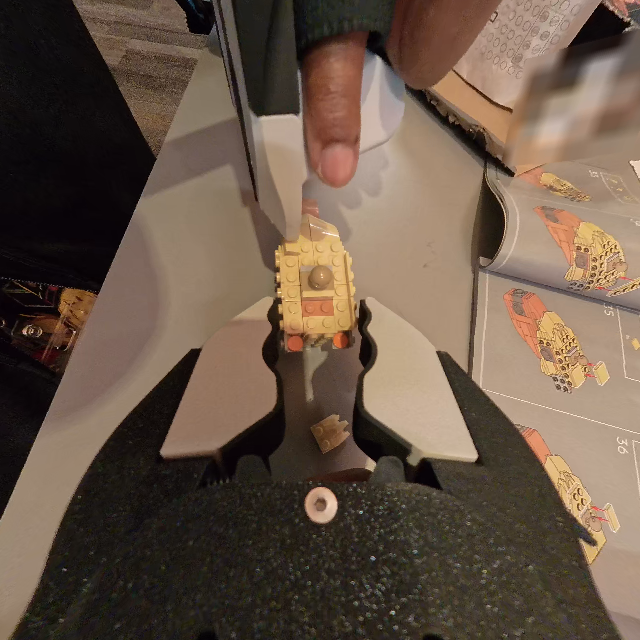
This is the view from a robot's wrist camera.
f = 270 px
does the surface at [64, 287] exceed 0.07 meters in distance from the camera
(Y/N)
Y.
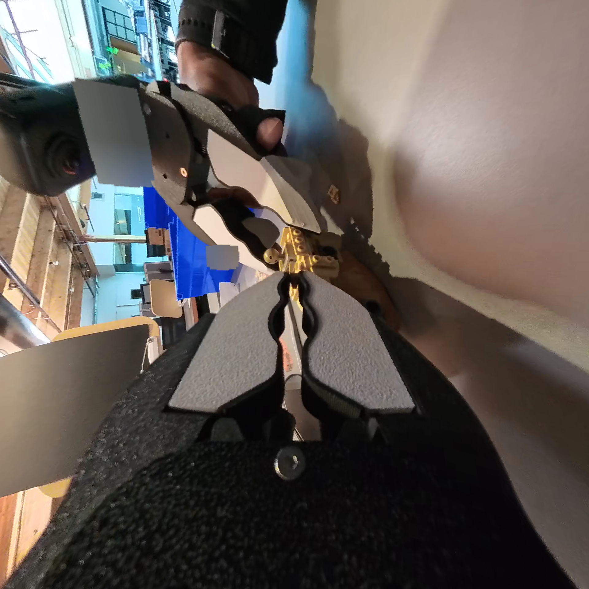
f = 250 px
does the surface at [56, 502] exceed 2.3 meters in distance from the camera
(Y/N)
Y.
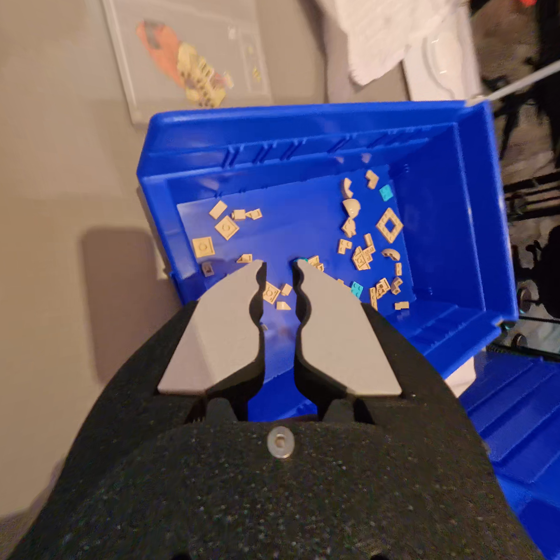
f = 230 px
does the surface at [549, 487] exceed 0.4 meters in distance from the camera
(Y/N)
N.
